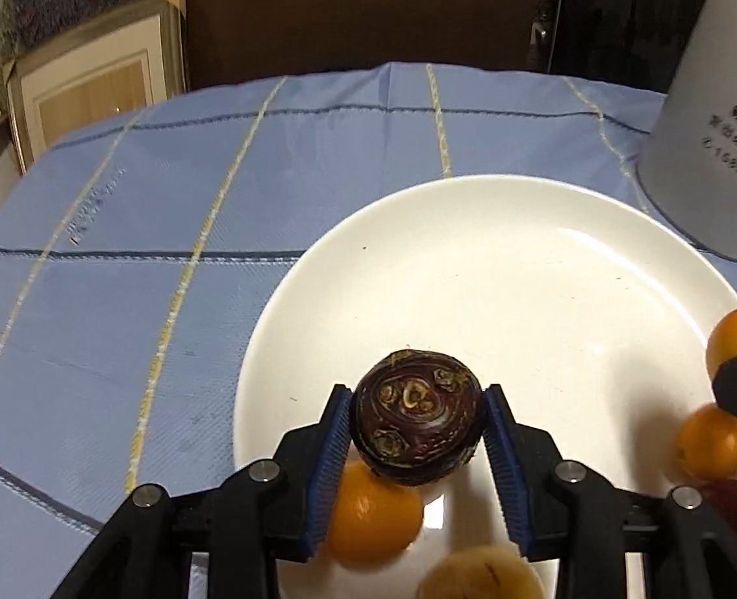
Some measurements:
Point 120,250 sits 23.9 cm from the camera.
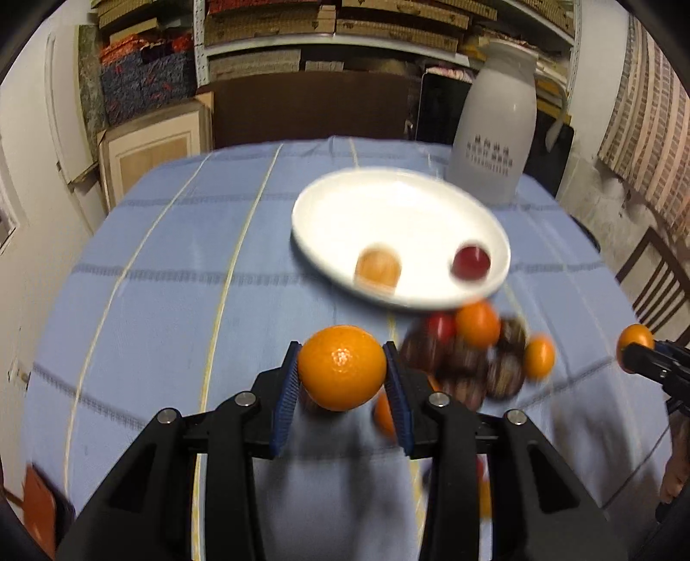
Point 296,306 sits 24.1 cm from the camera.
